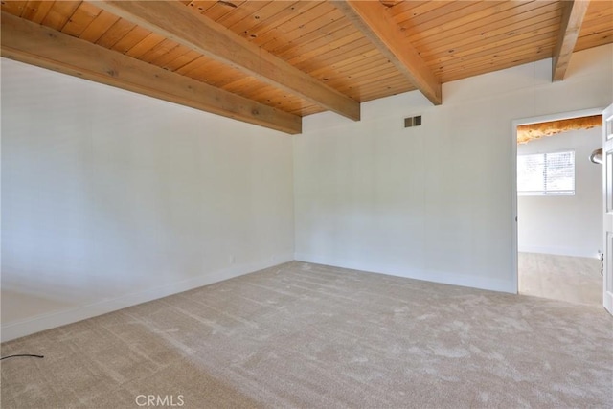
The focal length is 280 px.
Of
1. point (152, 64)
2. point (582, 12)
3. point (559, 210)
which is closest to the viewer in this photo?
point (582, 12)

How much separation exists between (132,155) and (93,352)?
2.09 meters

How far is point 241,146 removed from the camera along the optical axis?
463 cm

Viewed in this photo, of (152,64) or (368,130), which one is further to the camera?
(368,130)

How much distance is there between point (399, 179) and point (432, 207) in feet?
2.07

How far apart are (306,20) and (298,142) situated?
3097mm

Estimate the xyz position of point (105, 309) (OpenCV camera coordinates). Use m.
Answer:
(-2.20, 1.15, 3.12)

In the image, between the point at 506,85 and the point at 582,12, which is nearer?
the point at 582,12

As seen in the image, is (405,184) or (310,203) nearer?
(405,184)

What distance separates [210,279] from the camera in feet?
13.6

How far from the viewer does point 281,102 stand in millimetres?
4629

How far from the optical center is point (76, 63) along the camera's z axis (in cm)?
267

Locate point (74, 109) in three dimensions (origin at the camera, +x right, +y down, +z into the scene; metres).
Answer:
(-2.39, -0.98, 2.94)

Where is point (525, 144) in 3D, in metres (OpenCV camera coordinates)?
(4.84, -1.33, 6.30)

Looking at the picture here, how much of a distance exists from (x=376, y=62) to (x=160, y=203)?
10.3 feet

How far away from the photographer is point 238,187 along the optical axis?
456cm

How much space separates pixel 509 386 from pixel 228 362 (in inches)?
75.3

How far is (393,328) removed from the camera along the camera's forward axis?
2656 millimetres

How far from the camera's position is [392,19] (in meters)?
2.45

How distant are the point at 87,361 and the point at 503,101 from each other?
5033 millimetres

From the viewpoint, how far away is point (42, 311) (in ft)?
8.97

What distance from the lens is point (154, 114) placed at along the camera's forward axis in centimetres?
357

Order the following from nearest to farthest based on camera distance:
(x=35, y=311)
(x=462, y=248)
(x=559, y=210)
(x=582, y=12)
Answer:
(x=582, y=12) → (x=35, y=311) → (x=462, y=248) → (x=559, y=210)
